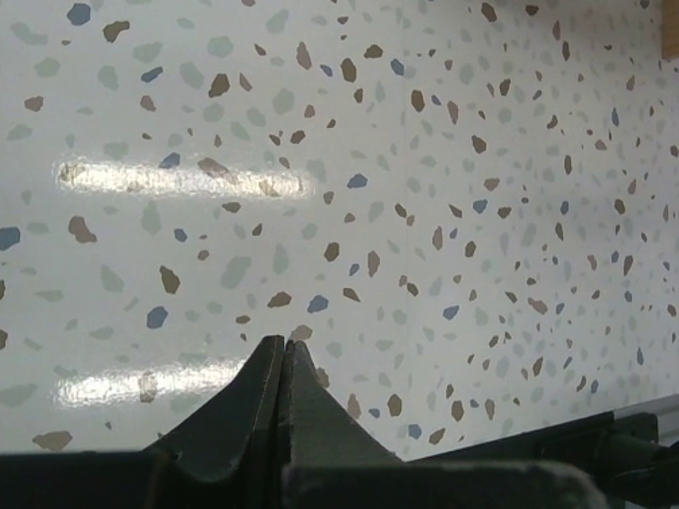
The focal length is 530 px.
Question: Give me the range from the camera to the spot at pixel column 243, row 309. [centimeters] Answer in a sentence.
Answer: The spot at pixel column 243, row 309 lies at roughly 36.9 cm from the camera.

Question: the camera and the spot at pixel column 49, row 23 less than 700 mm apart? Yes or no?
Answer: yes

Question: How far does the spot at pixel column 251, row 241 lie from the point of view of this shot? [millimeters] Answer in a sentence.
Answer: The distance between the lens and the spot at pixel column 251, row 241 is 373 mm.

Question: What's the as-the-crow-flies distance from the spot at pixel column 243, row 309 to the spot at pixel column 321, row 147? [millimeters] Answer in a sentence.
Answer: The straight-line distance between the spot at pixel column 243, row 309 and the spot at pixel column 321, row 147 is 137 mm.

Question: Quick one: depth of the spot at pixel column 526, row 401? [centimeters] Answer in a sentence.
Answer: From the viewpoint of this photo, the spot at pixel column 526, row 401 is 51.9 cm away.

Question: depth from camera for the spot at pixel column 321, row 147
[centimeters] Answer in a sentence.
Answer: Looking through the camera, the spot at pixel column 321, row 147 is about 40.5 cm away.

